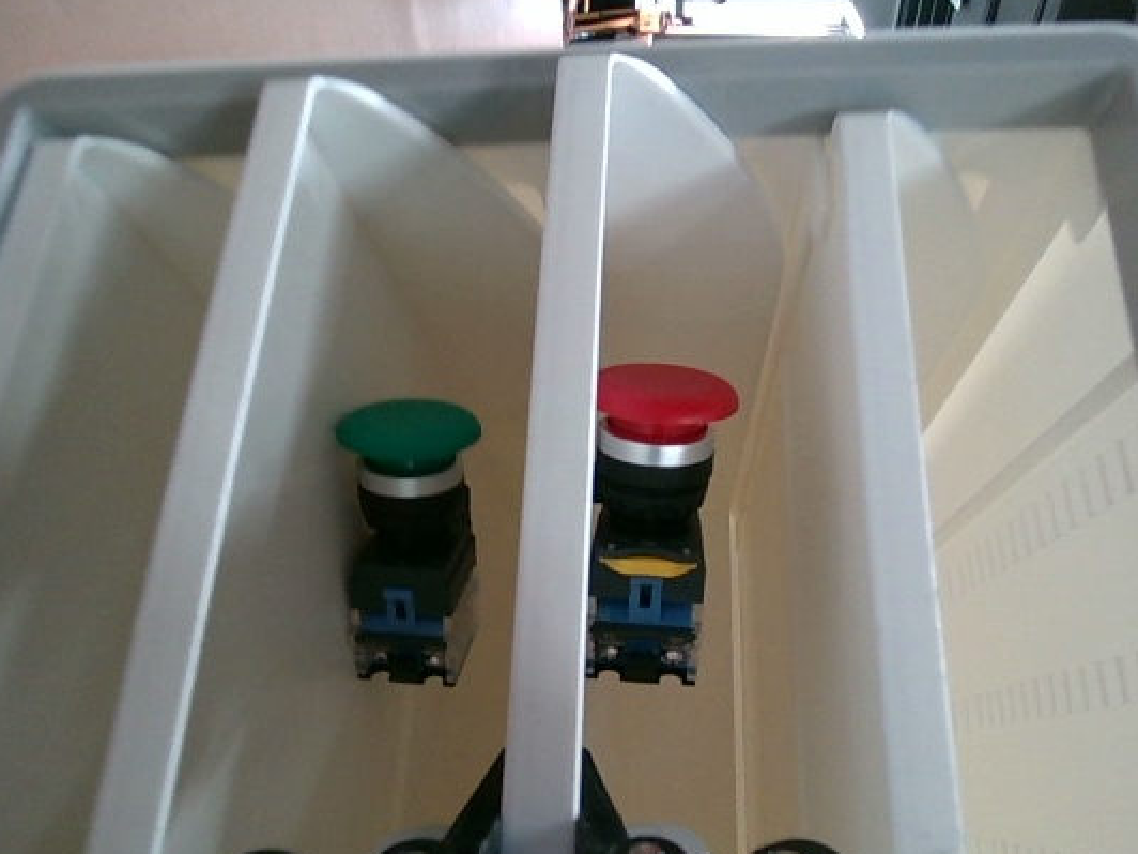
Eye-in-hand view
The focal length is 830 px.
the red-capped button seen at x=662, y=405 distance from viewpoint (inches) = 8
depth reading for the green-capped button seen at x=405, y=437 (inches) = 9
